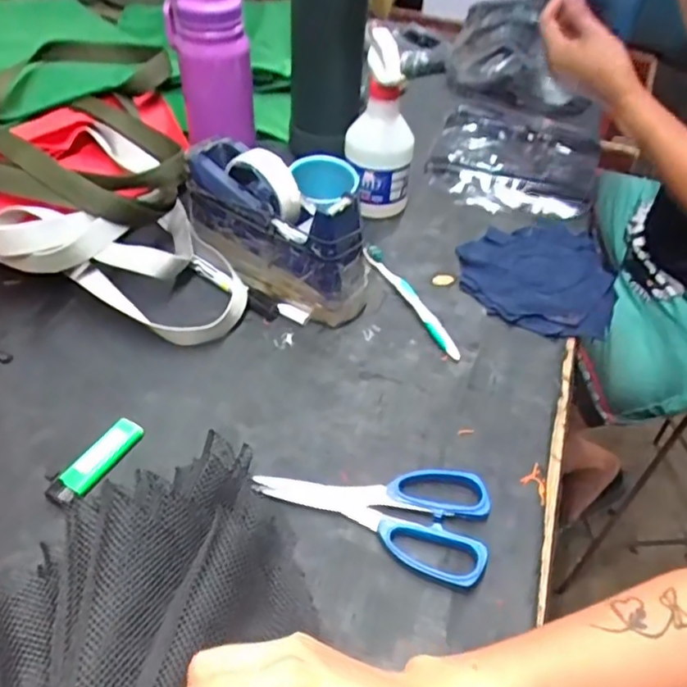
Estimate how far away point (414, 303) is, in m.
0.60
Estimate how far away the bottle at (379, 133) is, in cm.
67.0
